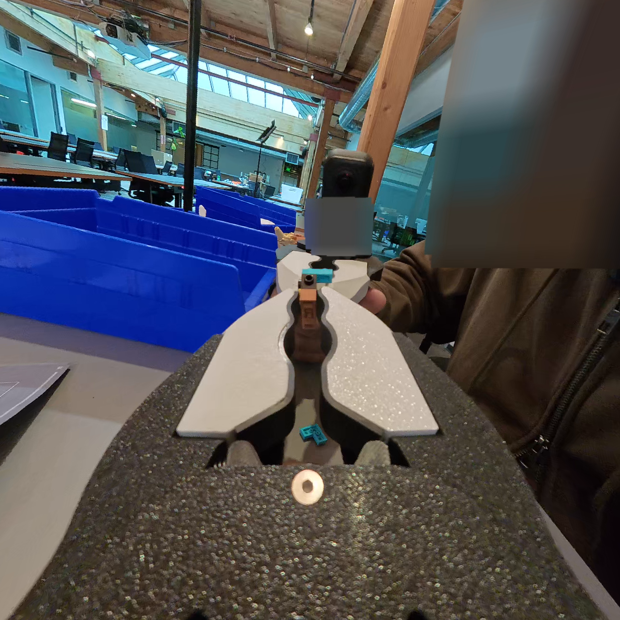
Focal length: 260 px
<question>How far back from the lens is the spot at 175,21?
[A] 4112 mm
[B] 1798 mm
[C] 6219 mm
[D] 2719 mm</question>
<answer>[A] 4112 mm</answer>
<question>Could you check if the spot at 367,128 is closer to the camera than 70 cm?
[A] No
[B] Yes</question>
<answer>[A] No</answer>
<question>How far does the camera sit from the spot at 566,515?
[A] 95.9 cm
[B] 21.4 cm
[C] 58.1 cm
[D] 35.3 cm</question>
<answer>[B] 21.4 cm</answer>
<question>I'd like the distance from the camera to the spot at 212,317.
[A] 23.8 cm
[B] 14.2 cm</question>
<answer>[A] 23.8 cm</answer>
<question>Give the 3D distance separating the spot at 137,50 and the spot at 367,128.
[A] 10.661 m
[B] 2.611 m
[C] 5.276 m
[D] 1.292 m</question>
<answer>[C] 5.276 m</answer>
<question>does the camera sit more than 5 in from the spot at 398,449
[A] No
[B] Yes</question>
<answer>[A] No</answer>
